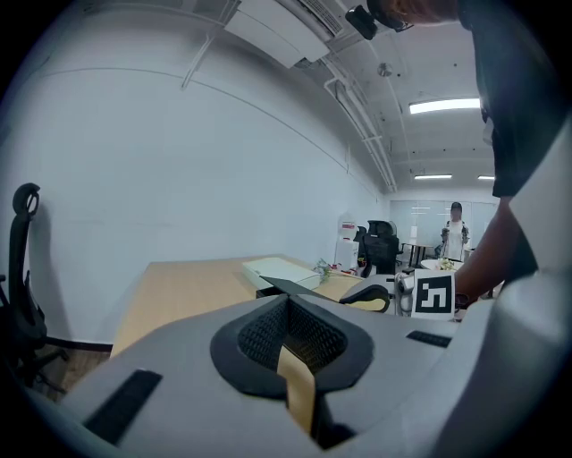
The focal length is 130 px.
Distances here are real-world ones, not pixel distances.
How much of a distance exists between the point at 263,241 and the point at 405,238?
4910mm

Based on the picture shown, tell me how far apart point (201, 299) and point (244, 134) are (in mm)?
1196

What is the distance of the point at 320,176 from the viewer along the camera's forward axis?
1.703 meters

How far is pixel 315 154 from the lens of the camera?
5.301 ft

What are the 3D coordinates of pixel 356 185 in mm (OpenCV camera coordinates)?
(1390, -884, 2500)

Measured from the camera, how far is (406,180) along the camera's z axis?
3.649 meters

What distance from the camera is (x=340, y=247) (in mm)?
2056

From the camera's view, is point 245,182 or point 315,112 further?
point 315,112

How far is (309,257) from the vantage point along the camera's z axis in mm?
1657

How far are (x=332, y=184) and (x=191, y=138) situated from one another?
1772 millimetres

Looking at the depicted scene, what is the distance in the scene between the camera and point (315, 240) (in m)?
1.702

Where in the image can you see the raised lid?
(288,285)

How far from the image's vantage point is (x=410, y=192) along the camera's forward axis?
3.573 metres

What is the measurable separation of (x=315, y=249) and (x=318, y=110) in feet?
6.774

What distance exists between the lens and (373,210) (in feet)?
10.965

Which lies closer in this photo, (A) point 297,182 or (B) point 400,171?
(A) point 297,182

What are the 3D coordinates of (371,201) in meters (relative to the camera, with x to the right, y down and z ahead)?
(2.225, -0.729, 3.221)

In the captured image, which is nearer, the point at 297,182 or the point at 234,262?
the point at 234,262
